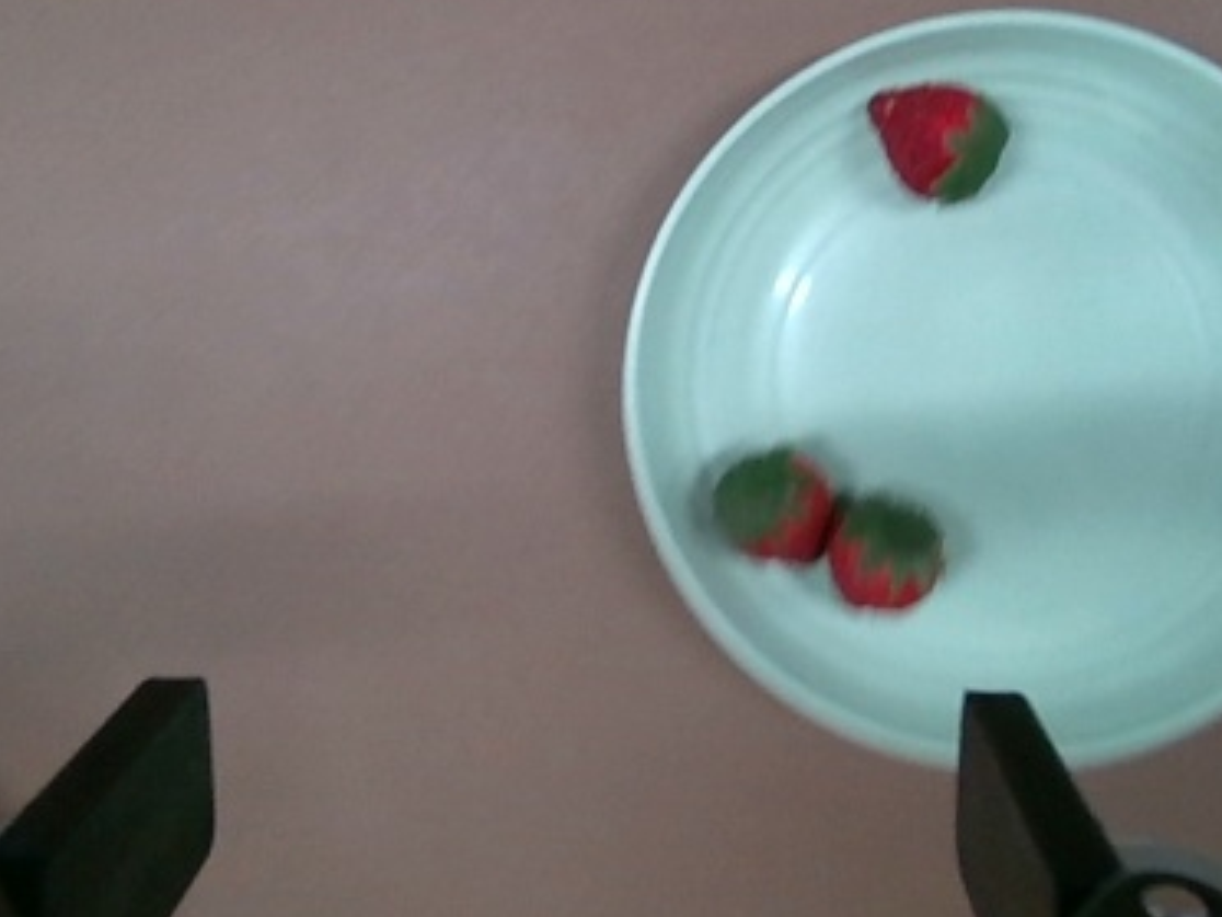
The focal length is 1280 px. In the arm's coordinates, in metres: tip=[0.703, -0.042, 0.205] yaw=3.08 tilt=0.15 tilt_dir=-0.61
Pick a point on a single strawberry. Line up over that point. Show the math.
Single strawberry: at (937, 139)
Where the gripper would land: (716, 502)
Offset right in the image ≈ 0.059 m
Offset up in the image ≈ 0.096 m
Image right, in the arm's axes = (cos(yaw), sin(yaw)) = (cos(3.08), sin(3.08)) = (-0.998, 0.062)
Image up, in the arm's axes = (-sin(yaw), cos(yaw)) = (-0.062, -0.998)
Move = offset right × image right + offset up × image up = 0.059 × (-0.998, 0.062) + 0.096 × (-0.062, -0.998) = (-0.065, -0.092) m
New position = tip + move = (0.703, -0.042) + (-0.065, -0.092) = (0.638, -0.134) m
Distance to move = √((-0.065)² + (-0.092)²) = 0.113 m
Lined up before moving (within 0.02 m)? 0.113 ≥ 0.02, so no
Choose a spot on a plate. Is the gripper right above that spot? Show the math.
Plate: at (1148, 366)
Where the gripper would land: (716, 502)
Offset right in the image ≈ 0.117 m
Offset up in the image ≈ 0.035 m
Image right, in the arm's axes = (cos(yaw), sin(yaw)) = (cos(3.08), sin(3.08)) = (-0.998, 0.062)
Image up, in the arm's axes = (-sin(yaw), cos(yaw)) = (-0.062, -0.998)
Move = offset right × image right + offset up × image up = 0.117 × (-0.998, 0.062) + 0.035 × (-0.062, -0.998) = (-0.119, -0.028) m
New position = tip + move = (0.703, -0.042) + (-0.119, -0.028) = (0.584, -0.070) m
Distance to move = √((-0.119)² + (-0.028)²) = 0.122 m
Lined up (within 0.02 m)? 0.122 ≥ 0.02, so no
